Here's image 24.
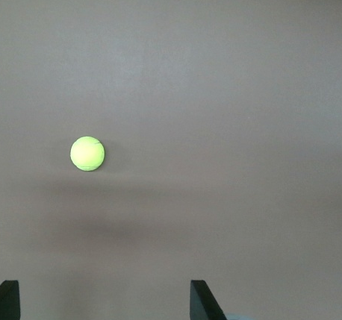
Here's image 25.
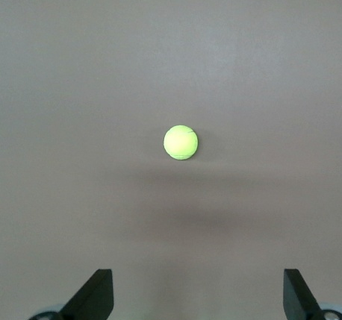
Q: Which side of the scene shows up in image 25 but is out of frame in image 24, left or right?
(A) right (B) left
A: B
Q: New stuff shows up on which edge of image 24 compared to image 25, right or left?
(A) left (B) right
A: B
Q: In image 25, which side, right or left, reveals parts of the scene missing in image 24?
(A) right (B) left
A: B
